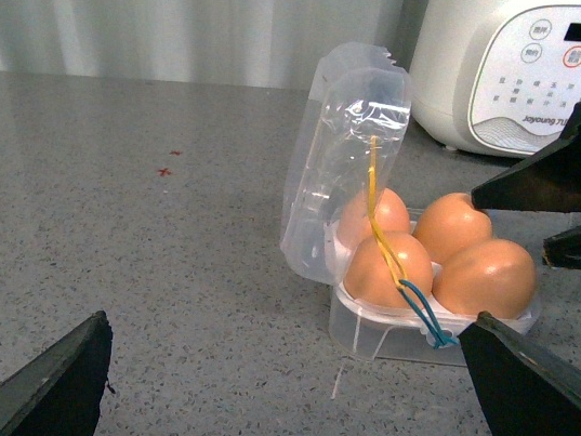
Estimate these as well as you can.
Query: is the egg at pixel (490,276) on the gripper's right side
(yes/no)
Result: yes
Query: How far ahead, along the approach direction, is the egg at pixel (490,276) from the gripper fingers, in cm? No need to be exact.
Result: 9 cm
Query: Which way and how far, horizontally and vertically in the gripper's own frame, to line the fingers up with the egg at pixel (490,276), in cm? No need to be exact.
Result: 10 cm right, 5 cm down
